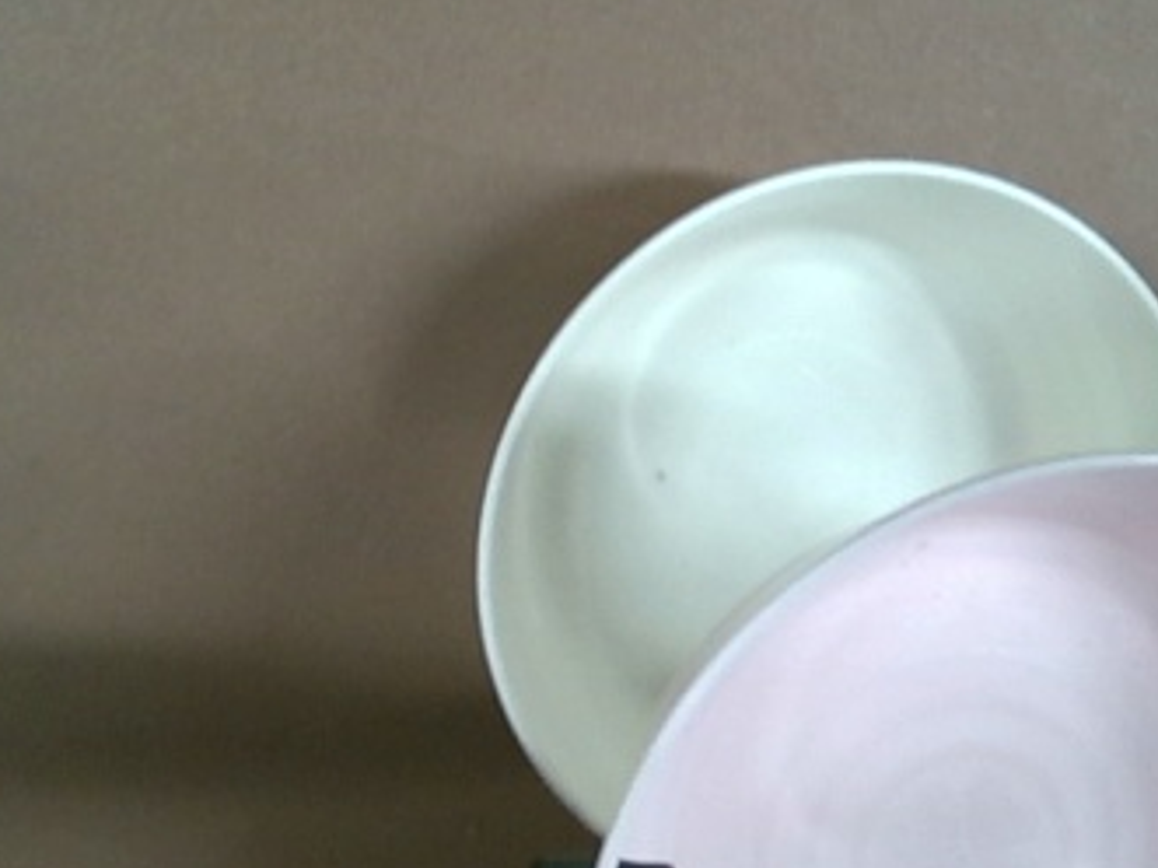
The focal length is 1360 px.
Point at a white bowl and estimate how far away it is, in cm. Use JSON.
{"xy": [785, 418], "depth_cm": 22.7}
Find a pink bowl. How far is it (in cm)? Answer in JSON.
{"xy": [1131, 859], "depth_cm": 18.3}
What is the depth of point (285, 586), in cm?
23.1
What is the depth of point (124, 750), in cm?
23.1
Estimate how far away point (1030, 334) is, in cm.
21.7
